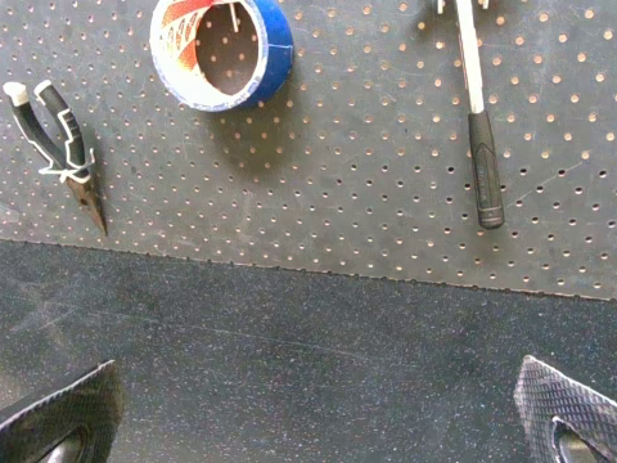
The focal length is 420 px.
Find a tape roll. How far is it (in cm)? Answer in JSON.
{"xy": [269, 19], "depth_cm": 28.9}
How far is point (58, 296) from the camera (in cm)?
40.9
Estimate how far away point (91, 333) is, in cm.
35.8
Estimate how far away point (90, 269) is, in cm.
44.8
